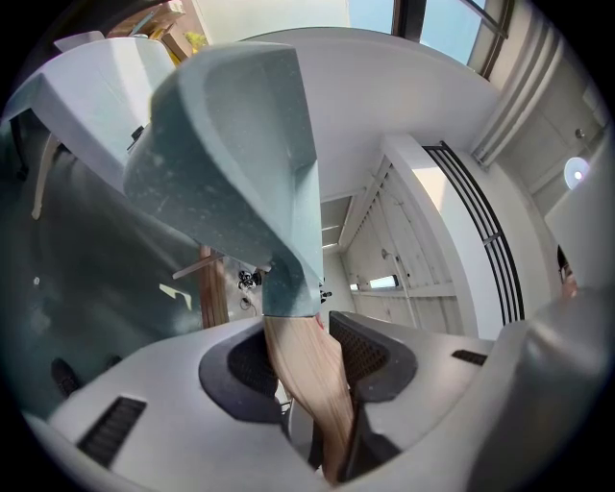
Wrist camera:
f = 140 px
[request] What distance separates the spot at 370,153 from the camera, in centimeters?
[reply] about 182.2 cm
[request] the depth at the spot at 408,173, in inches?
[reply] about 53.8 in
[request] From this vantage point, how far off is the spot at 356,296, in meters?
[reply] about 5.035 m
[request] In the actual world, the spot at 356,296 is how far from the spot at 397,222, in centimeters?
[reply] about 359.7 cm
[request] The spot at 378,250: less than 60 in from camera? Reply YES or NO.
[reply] NO
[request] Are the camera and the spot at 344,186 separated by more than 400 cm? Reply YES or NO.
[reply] NO
